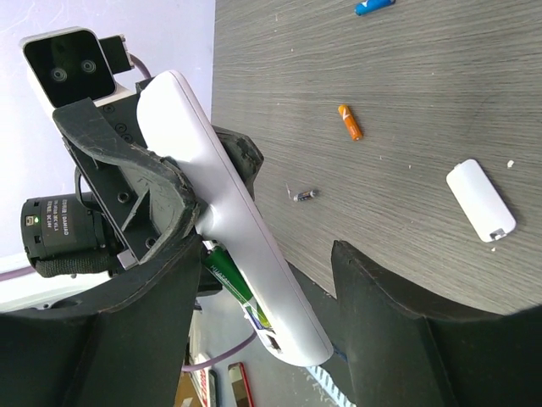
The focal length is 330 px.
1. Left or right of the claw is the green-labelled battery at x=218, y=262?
left
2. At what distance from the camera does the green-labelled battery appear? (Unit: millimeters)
140 mm
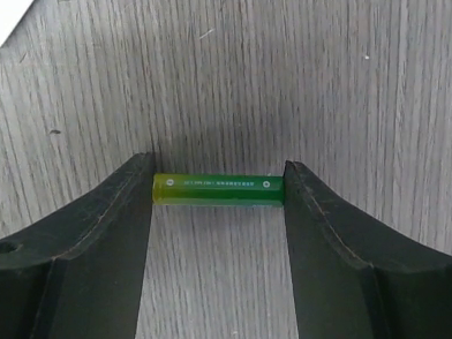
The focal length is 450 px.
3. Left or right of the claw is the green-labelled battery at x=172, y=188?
left
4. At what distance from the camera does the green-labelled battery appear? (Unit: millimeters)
143 mm
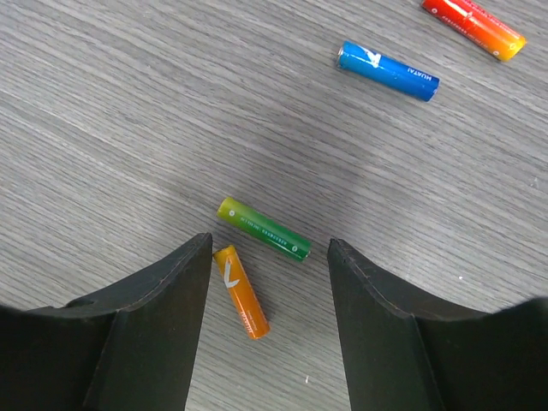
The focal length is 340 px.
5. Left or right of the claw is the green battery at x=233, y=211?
left
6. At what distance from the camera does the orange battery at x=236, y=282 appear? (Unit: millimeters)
147 mm
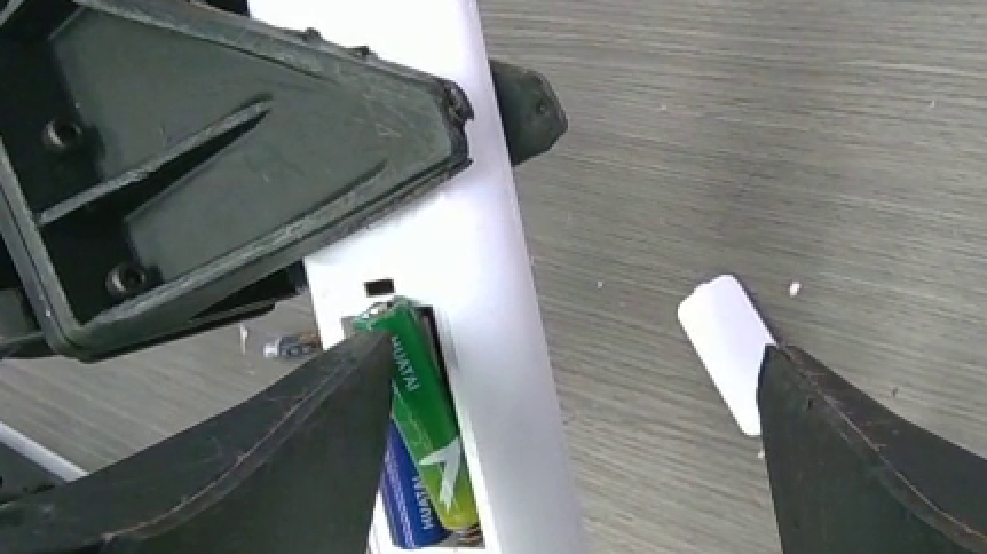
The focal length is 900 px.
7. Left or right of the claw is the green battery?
left
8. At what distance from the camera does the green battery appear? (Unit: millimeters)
156 mm
